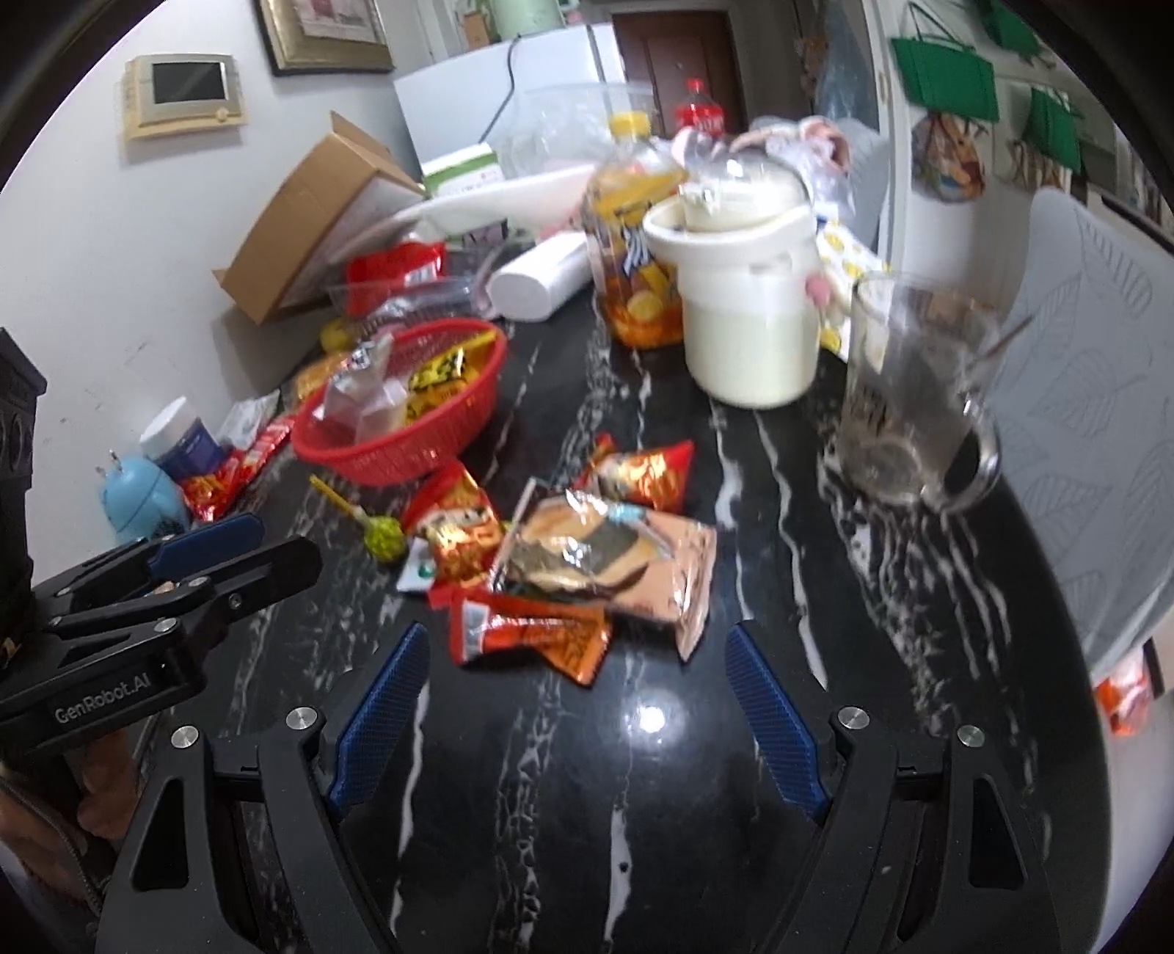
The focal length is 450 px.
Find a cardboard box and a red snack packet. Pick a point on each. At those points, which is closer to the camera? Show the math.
Cardboard box: at (348, 183), depth ≈ 34.8 cm
Red snack packet: at (646, 478), depth ≈ 22.3 cm
Comparison: 22.3 < 34.8
Closer: red snack packet
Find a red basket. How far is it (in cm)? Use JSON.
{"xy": [417, 448], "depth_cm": 26.6}
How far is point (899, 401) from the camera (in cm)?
16.9
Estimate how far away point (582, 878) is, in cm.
13.1
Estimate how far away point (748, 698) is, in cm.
9.9
